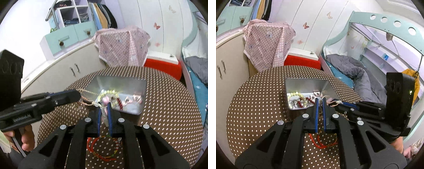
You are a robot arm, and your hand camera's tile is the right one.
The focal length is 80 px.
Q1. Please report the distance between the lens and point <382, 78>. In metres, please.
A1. 1.352 m

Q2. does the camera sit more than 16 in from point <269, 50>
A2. yes

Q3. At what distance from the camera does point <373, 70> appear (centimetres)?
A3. 160.8 cm

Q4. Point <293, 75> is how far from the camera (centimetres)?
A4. 32.2 cm

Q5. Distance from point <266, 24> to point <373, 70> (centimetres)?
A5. 214.6 cm

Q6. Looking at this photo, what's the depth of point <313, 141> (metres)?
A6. 0.154 m

